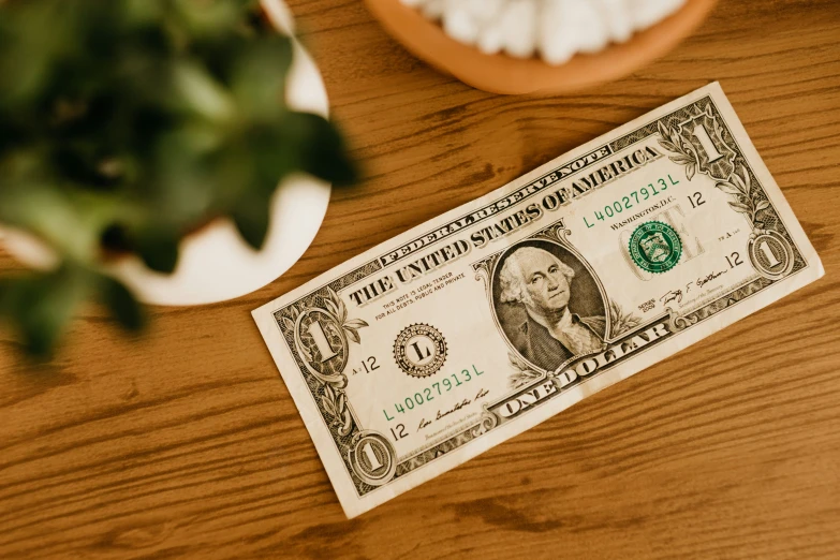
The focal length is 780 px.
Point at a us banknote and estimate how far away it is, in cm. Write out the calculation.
Pixel: (536, 298)
Endpoints: (300, 414), (768, 178)
Size in the image = √((768 − 300)² + (414 − 178)²) = 524 px
Real size ≈ 15.5 cm
Distance = focal length × real size / size in the image = 780 × 15.5 / 524 = 23.1 cm
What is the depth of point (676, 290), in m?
0.232
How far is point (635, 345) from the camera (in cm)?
23.0
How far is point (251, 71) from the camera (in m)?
0.121
